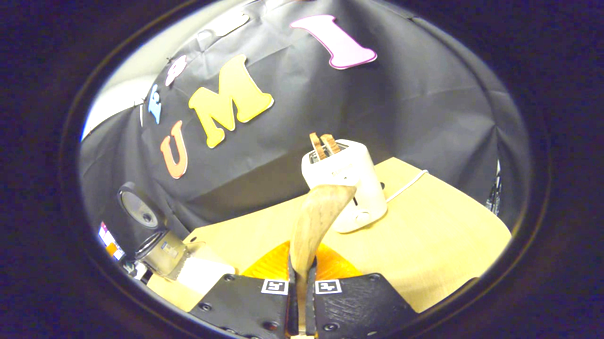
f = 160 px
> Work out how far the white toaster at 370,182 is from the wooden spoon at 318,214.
0.218 metres.
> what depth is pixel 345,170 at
0.261 metres.
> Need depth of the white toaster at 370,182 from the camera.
0.269 metres.
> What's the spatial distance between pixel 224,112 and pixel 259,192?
0.391 metres.
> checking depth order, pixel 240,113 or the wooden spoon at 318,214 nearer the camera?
The wooden spoon at 318,214.
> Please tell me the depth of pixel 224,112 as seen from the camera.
0.467 metres.
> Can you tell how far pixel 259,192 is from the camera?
0.621 metres.
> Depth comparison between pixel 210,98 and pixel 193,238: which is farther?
Pixel 193,238.
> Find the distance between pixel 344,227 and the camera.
0.281 metres.
